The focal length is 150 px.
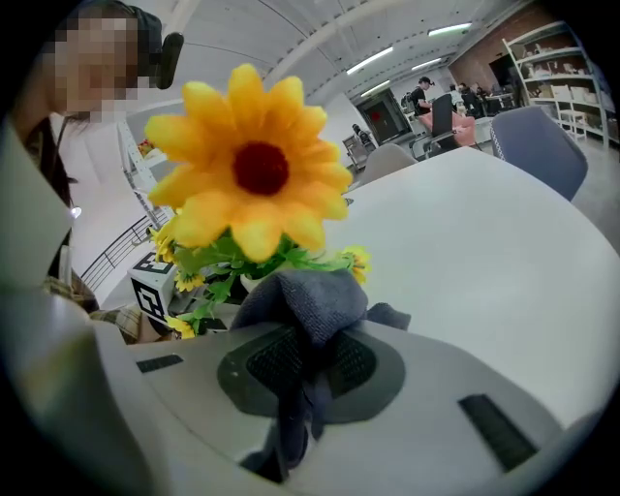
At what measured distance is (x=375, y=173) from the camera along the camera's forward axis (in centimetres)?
93.0

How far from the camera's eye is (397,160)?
79.5cm

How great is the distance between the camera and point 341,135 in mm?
4459

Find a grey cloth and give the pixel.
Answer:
(305,299)

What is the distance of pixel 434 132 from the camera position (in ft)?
3.529

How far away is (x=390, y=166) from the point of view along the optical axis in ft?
2.769

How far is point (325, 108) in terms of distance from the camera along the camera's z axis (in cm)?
398.0

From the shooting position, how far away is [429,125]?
1.583 m
